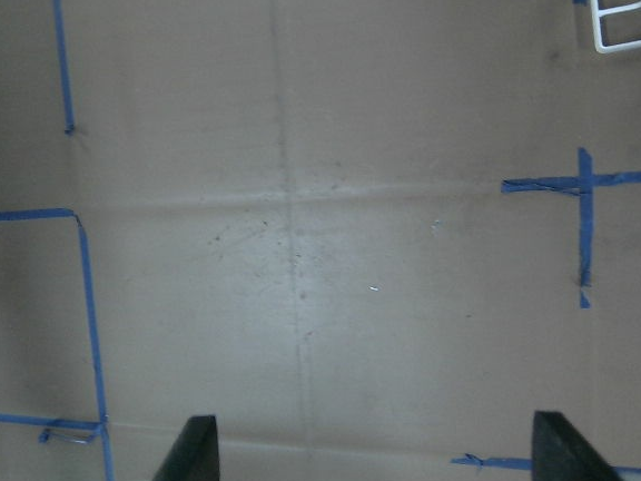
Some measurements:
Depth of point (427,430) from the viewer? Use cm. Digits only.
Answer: 46.9
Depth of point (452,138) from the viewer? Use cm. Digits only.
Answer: 43.1
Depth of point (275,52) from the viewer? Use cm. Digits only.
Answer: 46.8
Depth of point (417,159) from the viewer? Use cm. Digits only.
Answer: 44.2
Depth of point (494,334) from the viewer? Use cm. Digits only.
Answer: 44.0
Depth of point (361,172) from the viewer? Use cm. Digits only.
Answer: 45.8
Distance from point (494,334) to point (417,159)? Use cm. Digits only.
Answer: 16.4
